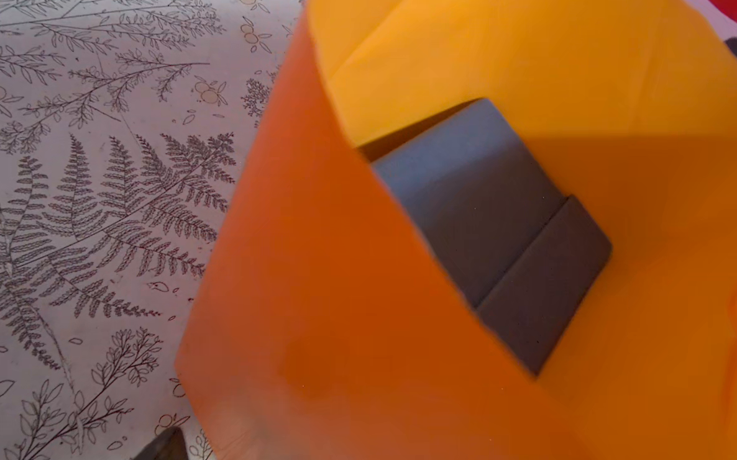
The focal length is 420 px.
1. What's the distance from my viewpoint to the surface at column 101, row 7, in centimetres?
25.7 cm
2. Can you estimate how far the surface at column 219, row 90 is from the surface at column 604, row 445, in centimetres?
26.6 cm
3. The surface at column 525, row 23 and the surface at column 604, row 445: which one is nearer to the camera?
The surface at column 604, row 445
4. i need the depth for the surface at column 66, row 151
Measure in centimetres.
21.9 cm
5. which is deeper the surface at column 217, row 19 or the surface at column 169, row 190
The surface at column 217, row 19
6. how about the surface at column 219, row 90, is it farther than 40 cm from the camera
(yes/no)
No
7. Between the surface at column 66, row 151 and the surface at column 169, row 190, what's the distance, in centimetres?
5.3 cm
